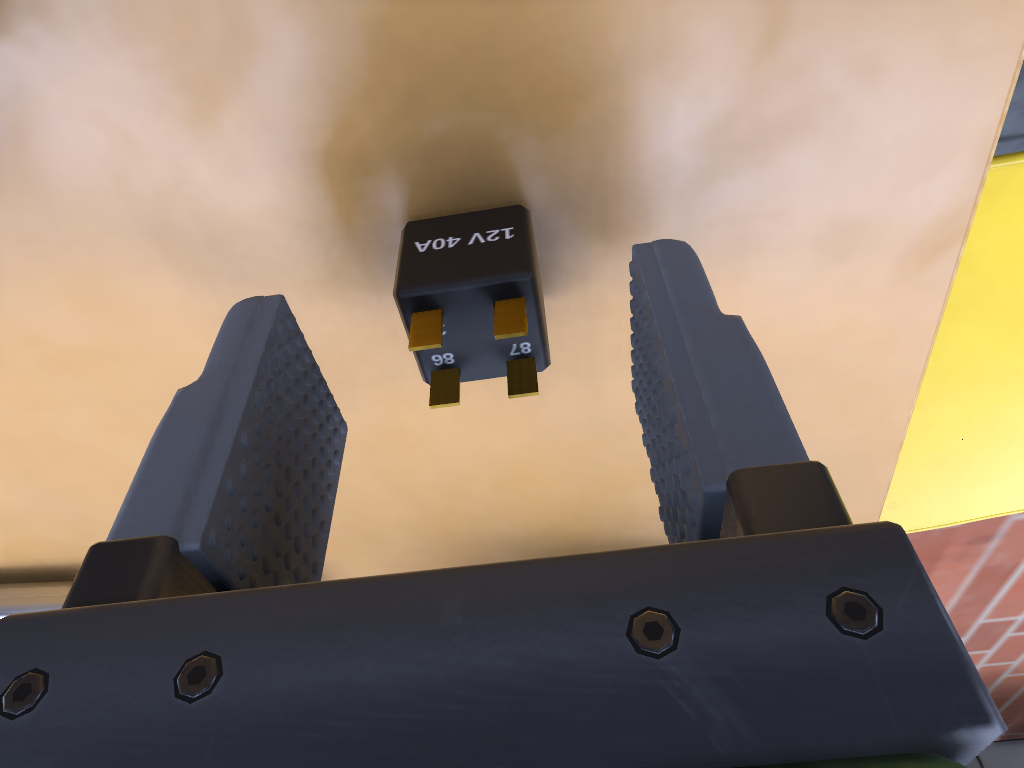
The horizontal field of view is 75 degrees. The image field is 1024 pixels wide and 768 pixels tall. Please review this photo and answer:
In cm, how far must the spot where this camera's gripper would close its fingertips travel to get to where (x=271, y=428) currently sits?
4.1

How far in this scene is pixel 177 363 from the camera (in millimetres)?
171

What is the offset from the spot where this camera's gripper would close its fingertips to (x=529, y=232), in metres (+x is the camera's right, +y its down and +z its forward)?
(0.011, -0.023, 0.004)

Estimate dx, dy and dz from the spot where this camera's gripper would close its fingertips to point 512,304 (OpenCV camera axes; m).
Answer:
(0.008, -0.008, -0.005)

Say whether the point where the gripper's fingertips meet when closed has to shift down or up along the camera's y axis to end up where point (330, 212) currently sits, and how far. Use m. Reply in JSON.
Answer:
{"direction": "up", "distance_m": 0.029}

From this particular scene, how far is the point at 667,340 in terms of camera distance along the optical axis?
9.7 centimetres

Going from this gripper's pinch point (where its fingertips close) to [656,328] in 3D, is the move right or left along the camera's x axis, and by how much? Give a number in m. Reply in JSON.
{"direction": "right", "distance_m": 0.029}

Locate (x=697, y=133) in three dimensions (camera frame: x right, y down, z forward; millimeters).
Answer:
(37, -50, 133)

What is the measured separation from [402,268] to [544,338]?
0.03 m

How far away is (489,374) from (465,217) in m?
0.03

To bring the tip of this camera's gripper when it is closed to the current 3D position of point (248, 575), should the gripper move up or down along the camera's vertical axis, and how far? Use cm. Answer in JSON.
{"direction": "down", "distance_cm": 3.4}

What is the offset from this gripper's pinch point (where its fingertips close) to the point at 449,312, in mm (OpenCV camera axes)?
(-5, -6, -2)

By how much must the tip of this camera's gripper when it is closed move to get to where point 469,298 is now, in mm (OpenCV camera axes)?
(0, -9, -4)

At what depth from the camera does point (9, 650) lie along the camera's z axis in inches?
2.70

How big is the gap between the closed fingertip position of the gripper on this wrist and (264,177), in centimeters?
5.5

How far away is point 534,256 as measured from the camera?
130 mm

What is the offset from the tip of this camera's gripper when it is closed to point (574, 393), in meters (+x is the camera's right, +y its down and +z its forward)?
(0.025, 0.010, 0.054)

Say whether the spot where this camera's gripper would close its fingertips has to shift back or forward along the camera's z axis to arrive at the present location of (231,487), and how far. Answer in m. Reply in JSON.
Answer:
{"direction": "back", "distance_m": 0.039}

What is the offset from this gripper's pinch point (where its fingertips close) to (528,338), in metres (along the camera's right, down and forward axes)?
(0.011, -0.002, 0.004)

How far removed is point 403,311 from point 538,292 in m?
0.03
